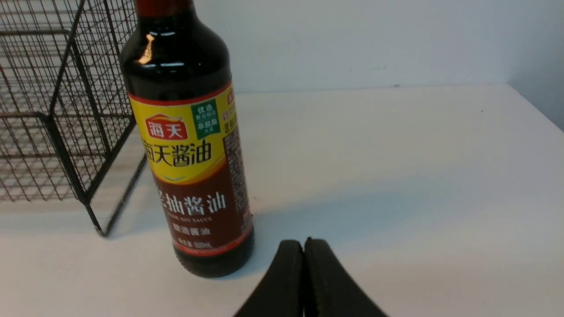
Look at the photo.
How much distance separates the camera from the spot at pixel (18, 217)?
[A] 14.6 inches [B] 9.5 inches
[A]
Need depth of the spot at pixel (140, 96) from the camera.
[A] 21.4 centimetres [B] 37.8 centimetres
[A]
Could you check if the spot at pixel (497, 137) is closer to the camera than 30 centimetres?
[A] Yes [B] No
[B]
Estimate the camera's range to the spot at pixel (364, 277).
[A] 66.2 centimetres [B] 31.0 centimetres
[B]
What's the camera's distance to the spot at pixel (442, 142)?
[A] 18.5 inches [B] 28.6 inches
[A]
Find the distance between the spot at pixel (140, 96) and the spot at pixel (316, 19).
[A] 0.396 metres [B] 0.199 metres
[A]
